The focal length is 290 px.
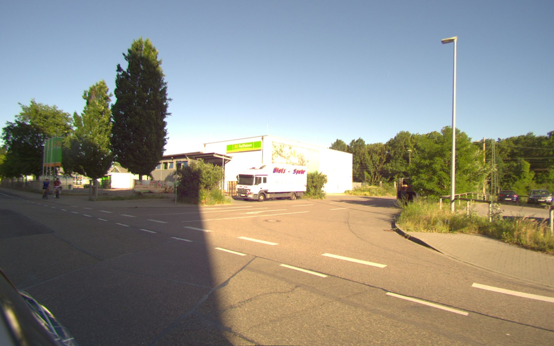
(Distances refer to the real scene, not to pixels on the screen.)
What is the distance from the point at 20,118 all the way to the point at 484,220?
54468 mm

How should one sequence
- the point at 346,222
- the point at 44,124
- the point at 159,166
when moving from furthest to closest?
the point at 44,124
the point at 159,166
the point at 346,222

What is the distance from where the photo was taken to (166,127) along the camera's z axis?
28.5 metres

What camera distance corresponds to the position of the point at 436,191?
20.0m

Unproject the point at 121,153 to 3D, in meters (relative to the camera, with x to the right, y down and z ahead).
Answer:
(-13.49, -1.60, 25.59)

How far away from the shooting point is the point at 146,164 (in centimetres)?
2640

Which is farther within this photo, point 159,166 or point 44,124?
point 44,124

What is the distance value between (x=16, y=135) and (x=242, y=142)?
30861 millimetres

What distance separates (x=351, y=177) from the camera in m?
49.1

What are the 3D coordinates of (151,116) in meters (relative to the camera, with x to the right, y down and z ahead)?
(-11.00, -4.88, 26.22)

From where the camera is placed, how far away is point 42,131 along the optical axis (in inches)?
1561

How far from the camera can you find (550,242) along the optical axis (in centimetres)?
705

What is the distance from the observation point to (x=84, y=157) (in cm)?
3373

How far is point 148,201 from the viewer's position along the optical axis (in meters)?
26.1

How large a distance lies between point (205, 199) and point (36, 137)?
32.7 m

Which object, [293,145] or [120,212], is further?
[293,145]

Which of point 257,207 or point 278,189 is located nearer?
point 257,207

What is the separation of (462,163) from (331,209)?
9.45 m

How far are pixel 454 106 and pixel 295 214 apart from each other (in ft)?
32.8

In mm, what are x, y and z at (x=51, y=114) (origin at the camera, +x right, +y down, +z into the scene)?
(-31770, -8010, 41407)

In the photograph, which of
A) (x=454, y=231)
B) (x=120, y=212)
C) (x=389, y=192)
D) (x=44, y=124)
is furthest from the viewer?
(x=389, y=192)

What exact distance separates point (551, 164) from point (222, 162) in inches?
3593

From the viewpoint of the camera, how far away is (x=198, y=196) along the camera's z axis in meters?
23.2
